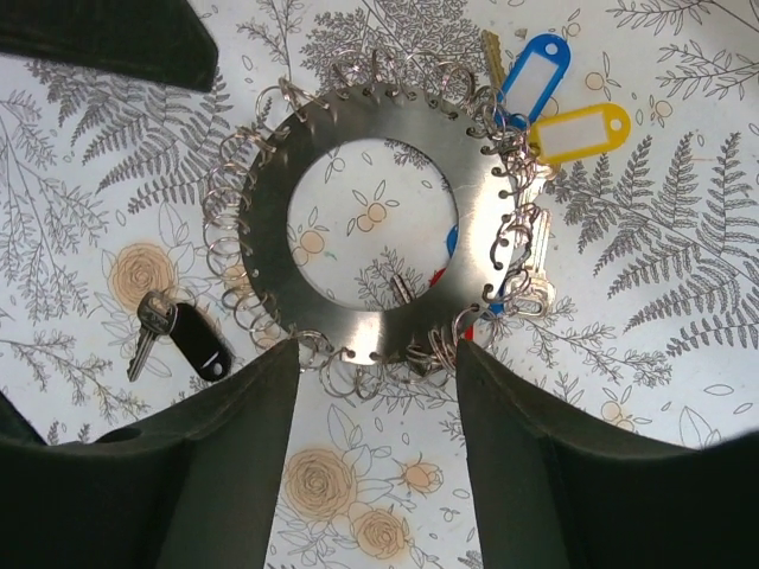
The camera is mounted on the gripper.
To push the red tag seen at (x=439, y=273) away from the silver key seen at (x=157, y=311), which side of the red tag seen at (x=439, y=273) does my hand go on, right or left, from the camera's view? left
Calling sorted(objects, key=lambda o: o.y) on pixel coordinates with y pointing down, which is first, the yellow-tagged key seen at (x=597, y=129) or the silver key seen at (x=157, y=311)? the yellow-tagged key
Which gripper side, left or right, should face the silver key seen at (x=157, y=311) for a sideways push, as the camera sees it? left
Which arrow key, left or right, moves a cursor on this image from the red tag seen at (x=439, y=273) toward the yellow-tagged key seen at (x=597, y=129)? right
